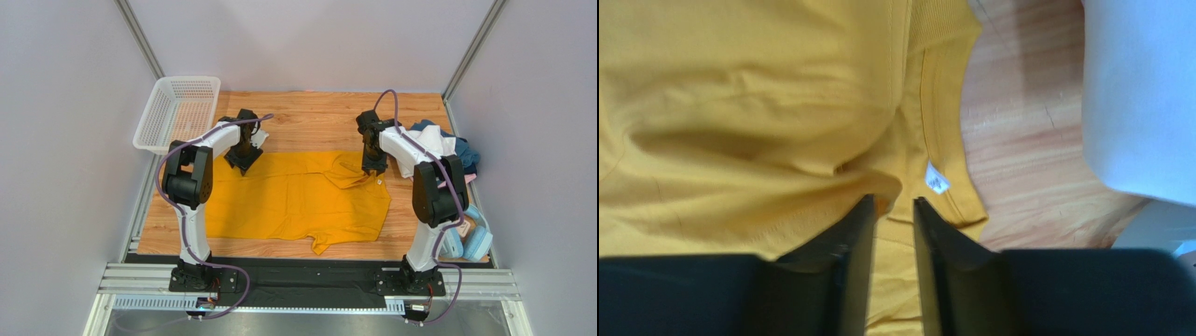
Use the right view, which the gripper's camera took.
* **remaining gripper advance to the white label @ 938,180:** 2.5 centimetres
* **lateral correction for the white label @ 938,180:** Right
